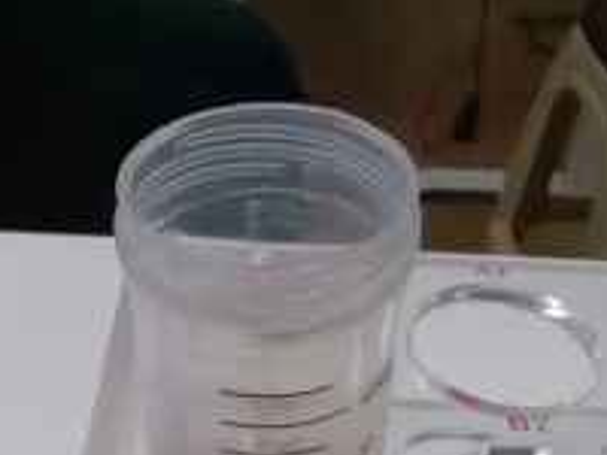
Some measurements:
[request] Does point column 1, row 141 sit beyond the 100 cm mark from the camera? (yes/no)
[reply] no
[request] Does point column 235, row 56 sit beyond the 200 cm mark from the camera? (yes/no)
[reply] no
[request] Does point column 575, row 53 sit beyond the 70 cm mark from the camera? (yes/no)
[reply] yes
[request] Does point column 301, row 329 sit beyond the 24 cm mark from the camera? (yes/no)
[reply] no
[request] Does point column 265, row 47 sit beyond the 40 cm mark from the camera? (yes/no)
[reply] yes
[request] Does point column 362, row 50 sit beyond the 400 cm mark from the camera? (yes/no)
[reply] no
